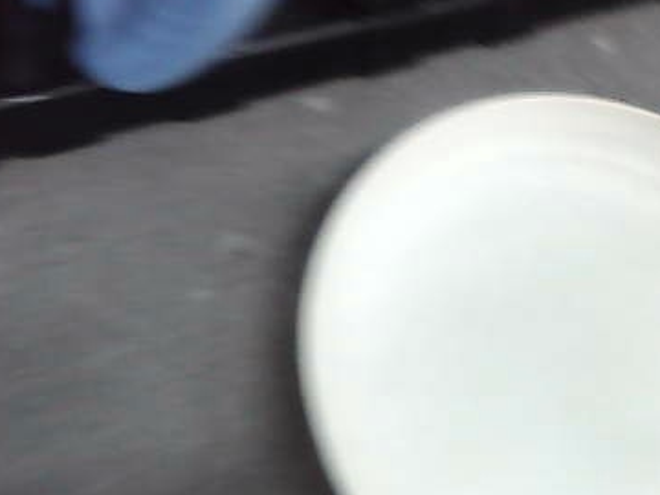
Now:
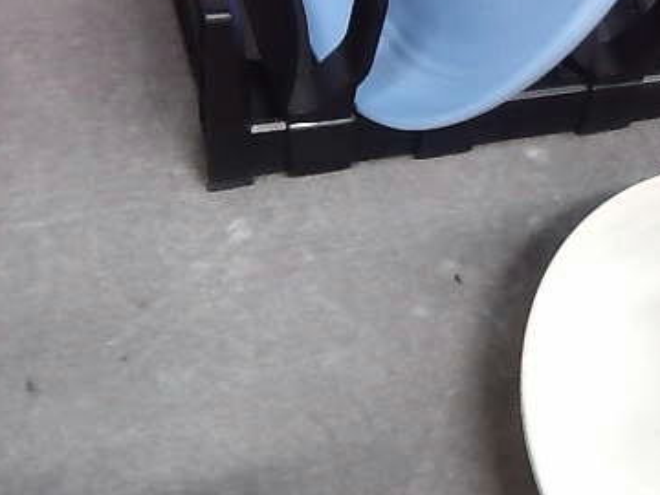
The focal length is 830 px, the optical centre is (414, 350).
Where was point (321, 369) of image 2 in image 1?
[88, 374]
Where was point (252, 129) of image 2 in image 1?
out of view
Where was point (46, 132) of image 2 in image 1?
out of view
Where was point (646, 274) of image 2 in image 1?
[448, 222]
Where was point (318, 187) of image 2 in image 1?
[66, 168]
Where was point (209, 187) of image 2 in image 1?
out of view
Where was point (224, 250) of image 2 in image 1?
out of view
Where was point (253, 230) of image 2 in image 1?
out of view
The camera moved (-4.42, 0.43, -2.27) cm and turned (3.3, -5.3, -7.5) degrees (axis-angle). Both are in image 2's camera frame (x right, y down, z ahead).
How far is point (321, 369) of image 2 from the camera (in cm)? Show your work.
Same point in image 1: (88, 374)
Lens distortion: small
Corrected for the turn = (88, 374) rotated by (-3.3, 5.3, 7.5) degrees = (170, 384)
Shift in x = 170 - 321 = -151 px
Pixels from centre = 170 - 414 = -244 px
Depth = (focal length · move right - pixels from centre · move ahead) / shift = (830 · (-4.42) - (-244) · (-2.27)) / (-151) = (-3668.6 - 553.88) / (-151) = -4222.48 / (-151) = 28.0 cm
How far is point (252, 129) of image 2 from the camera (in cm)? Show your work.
Same point in image 1: out of view, so can't triangulate
Depth by eye ≈ 29.0 cm
